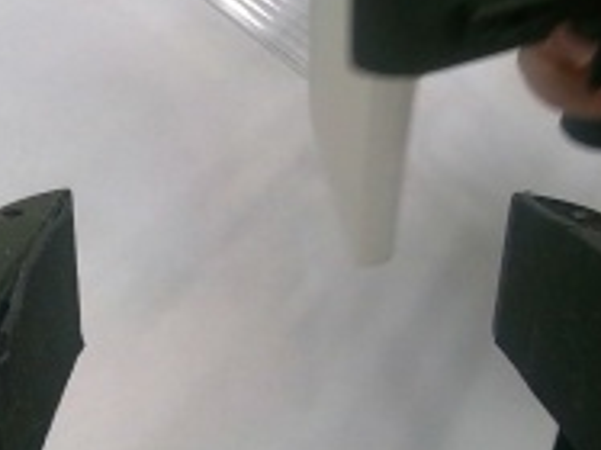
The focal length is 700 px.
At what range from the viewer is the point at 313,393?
25.4 cm

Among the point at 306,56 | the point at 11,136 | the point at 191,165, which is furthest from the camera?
the point at 306,56

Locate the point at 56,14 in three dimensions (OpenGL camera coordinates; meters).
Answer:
(-0.106, 0.091, -0.292)

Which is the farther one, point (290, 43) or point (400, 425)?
point (290, 43)

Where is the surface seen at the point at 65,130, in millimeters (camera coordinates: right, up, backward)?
(-91, 37, -262)

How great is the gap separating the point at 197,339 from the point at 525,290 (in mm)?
157

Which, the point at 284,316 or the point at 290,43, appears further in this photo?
the point at 290,43

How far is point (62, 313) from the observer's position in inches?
3.71

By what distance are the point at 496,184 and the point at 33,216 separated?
31.3 cm

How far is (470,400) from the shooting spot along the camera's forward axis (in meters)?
0.289

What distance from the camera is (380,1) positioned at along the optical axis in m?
0.129

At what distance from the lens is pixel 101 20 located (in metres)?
0.302

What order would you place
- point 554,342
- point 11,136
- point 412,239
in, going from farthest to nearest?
1. point 412,239
2. point 11,136
3. point 554,342

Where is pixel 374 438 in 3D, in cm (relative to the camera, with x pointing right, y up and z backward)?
(2.6, -7.8, -25.7)

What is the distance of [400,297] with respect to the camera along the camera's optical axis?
0.985ft

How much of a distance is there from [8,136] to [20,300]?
192 millimetres

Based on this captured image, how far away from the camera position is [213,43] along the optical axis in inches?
12.92

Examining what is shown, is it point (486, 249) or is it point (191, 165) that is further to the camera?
point (486, 249)

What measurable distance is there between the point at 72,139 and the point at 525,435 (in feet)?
0.708

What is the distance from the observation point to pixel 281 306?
26.8 cm

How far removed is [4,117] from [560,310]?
0.219 meters

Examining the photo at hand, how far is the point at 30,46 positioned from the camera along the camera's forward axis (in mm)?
275
